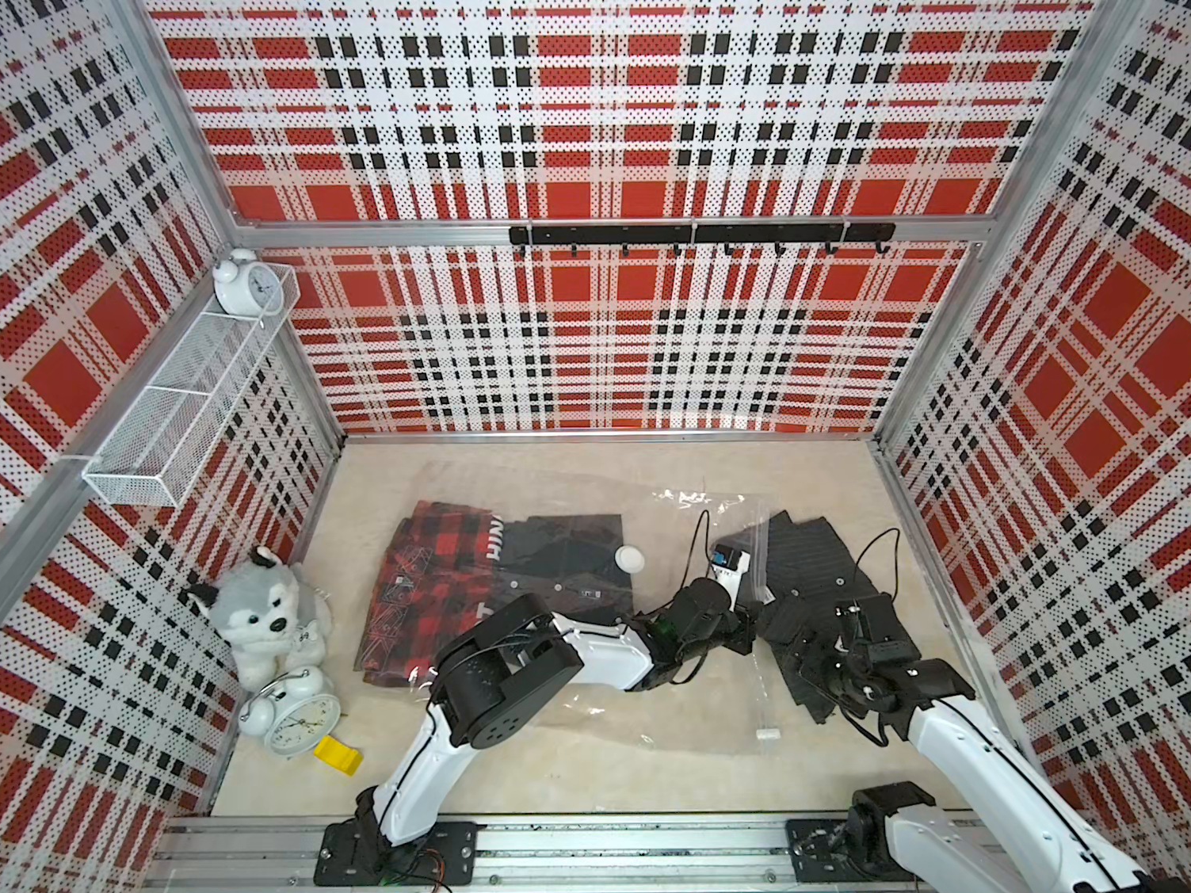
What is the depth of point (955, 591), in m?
1.06
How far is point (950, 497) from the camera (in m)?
1.07
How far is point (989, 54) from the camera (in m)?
0.76
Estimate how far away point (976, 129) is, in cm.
82.4
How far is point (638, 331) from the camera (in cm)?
110.2
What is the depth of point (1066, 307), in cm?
80.7
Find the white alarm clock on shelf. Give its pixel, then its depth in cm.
(243, 284), 81.0 cm
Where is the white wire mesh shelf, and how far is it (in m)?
(151, 457), 0.693 m
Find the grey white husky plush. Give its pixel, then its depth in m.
(272, 621), 0.784 m
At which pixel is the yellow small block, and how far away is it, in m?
(348, 760), 0.808 m
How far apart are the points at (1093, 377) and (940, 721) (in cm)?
54.8
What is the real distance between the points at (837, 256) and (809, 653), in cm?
66.2
